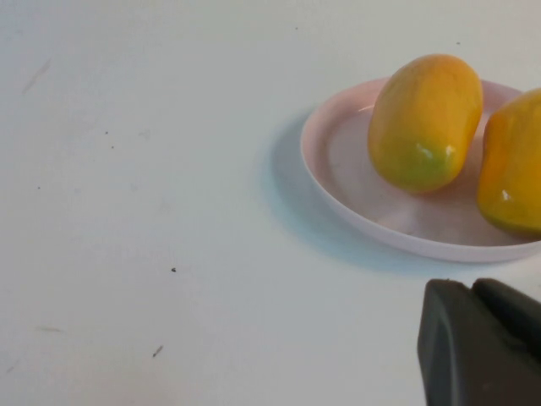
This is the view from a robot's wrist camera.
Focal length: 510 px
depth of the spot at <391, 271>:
0.283 m
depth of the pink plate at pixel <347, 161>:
0.354 m
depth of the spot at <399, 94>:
0.305 m
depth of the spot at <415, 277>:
0.280 m
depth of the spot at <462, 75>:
0.313 m
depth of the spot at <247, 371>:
0.239 m
